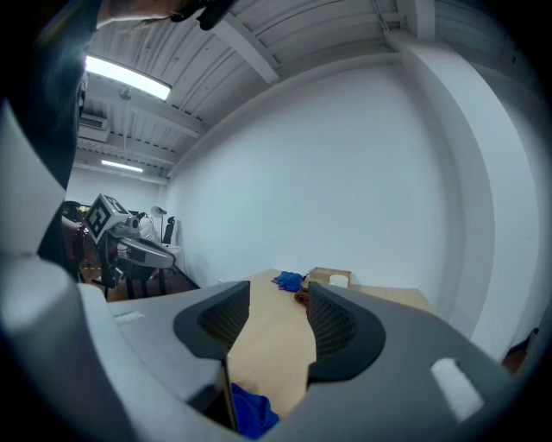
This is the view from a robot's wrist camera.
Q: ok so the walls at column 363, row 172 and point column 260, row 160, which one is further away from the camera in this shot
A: Point column 260, row 160, it's more distant.
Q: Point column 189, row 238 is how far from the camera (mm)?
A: Looks like 2042 mm.
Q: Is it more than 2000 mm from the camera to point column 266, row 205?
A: No.
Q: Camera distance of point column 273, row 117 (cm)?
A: Somewhere near 104.5 cm.
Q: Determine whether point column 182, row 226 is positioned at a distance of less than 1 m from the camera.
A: No.
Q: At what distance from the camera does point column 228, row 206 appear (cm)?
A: Estimated at 135.4 cm.
